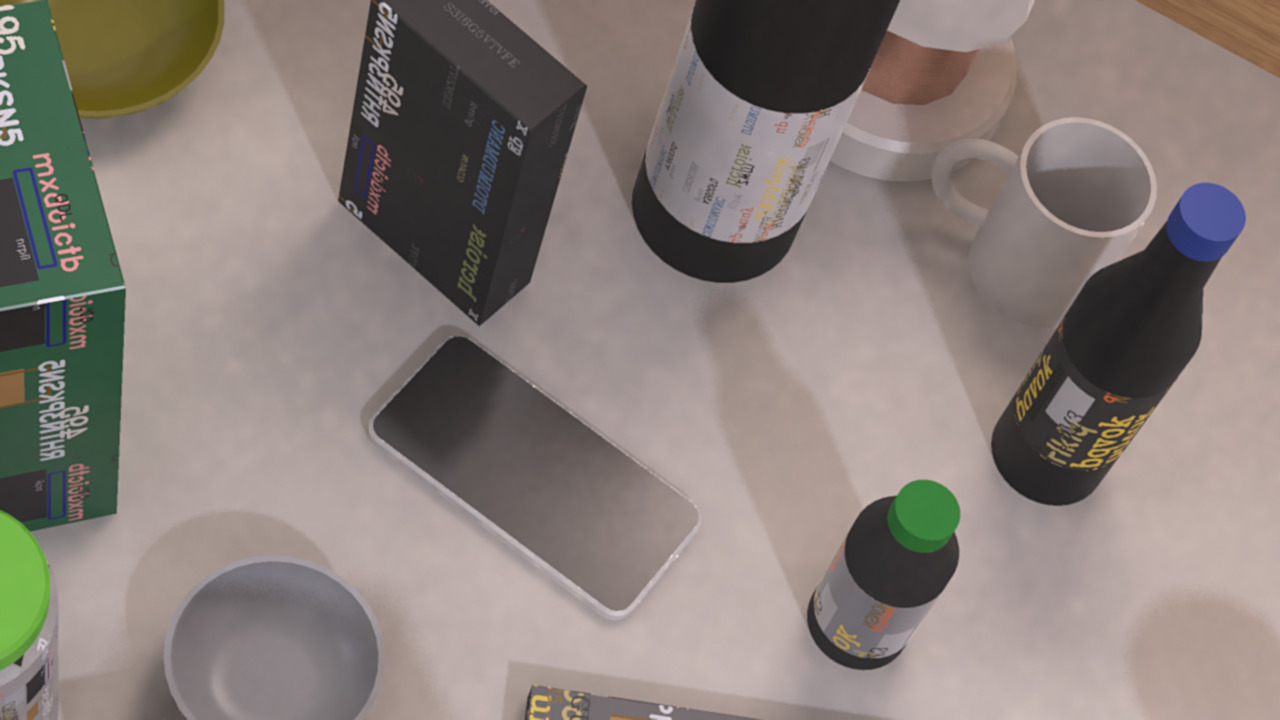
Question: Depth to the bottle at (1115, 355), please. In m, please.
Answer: 1.25

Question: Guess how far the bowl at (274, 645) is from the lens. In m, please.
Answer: 1.25

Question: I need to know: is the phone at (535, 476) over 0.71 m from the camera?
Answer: Yep

